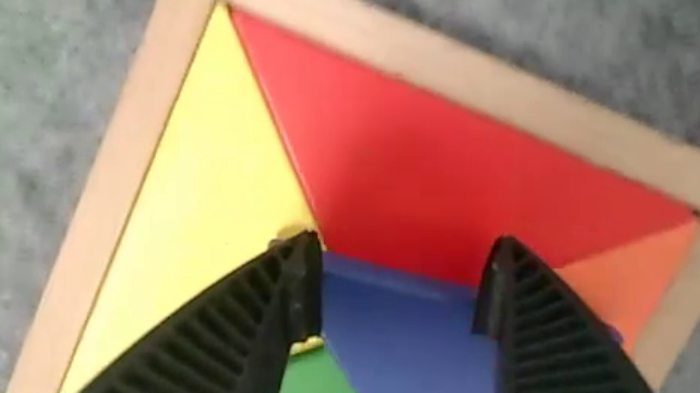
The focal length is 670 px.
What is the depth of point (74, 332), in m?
0.136
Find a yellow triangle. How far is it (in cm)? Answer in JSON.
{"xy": [219, 194], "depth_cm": 13.1}
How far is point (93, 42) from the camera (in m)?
0.135
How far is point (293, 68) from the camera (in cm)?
12.6
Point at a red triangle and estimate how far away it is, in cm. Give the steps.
Location: (412, 177)
Endpoints: (396, 267), (464, 109)
Apparent size = sqrt((464 - 396)^2 + (267 - 109)^2) = 172 px
True size ≈ 3.4 cm
Depth = focal length * true size / apparent size = 670 * 3.4 / 172 = 13.2 cm
